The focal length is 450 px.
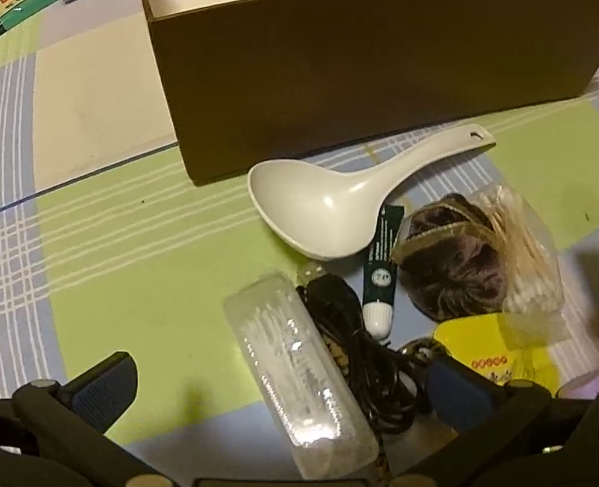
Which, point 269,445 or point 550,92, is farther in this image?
point 550,92

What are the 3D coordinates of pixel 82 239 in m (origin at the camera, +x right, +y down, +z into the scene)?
(-0.128, -0.003, 0.246)

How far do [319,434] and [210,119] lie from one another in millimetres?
159

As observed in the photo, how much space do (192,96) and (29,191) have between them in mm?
144

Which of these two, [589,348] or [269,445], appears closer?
[269,445]

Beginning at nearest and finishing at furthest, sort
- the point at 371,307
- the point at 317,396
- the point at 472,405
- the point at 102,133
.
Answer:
the point at 472,405 < the point at 317,396 < the point at 371,307 < the point at 102,133

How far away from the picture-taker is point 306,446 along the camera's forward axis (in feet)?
0.485

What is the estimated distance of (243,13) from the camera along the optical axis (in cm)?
17.3

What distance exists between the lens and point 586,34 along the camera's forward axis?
0.249 metres

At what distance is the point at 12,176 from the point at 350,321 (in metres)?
0.246

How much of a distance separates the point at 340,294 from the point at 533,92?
0.749 feet

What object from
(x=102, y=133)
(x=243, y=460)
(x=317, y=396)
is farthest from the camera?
(x=102, y=133)

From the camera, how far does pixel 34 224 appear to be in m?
0.249

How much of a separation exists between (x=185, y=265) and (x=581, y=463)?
21.5 cm

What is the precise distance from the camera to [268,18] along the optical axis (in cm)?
17.9

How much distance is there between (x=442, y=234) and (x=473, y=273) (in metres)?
0.023

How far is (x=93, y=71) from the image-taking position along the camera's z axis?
314 millimetres

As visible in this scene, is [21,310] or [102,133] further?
[102,133]

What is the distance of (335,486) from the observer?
61 millimetres

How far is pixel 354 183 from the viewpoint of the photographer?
9.99 inches

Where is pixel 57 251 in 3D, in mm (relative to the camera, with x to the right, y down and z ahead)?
(-144, 4, 241)

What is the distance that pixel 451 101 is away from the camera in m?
0.276

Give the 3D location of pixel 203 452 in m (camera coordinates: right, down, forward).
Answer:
(-0.045, 0.098, 0.193)
